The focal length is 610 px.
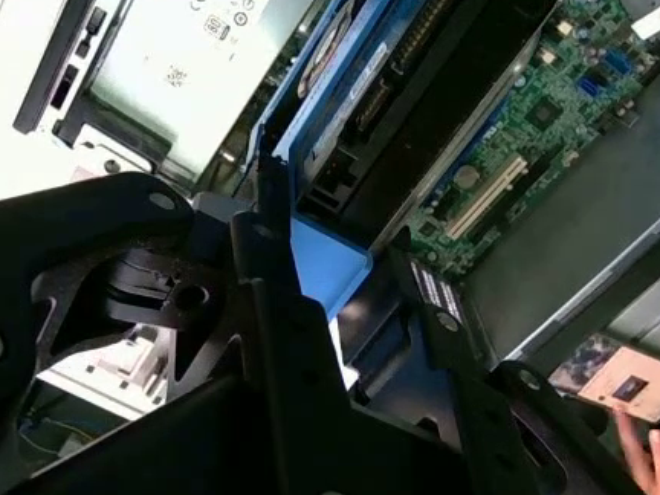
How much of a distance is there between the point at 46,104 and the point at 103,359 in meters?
0.348

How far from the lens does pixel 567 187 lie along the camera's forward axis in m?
0.491

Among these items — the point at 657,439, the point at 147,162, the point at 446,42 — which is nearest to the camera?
the point at 446,42

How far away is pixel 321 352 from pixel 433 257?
46.2 centimetres

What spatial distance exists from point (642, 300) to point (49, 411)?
1586mm

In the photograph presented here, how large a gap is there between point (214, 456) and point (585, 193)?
1.459ft

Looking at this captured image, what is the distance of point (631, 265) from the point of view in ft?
1.217

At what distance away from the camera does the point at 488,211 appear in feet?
1.704

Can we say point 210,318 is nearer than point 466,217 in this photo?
Yes

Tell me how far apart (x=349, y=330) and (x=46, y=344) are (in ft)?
0.237

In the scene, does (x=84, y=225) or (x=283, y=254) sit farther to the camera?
(x=283, y=254)

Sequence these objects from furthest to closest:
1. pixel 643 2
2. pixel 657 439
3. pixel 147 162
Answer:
pixel 657 439 > pixel 643 2 > pixel 147 162

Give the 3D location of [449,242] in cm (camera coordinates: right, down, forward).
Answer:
(10.4, -0.4, 53.5)

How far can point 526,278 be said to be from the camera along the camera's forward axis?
1.506 ft

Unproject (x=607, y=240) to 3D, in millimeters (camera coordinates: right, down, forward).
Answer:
(176, -4, 396)

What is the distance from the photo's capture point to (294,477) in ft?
0.216

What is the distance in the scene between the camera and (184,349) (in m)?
0.109

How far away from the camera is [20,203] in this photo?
3.43 inches

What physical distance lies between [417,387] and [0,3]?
0.475 metres

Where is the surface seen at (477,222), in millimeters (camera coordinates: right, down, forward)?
(124, -21, 524)

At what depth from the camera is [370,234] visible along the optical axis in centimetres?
15.4

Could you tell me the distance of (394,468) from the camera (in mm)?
82

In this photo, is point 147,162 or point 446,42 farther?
point 147,162
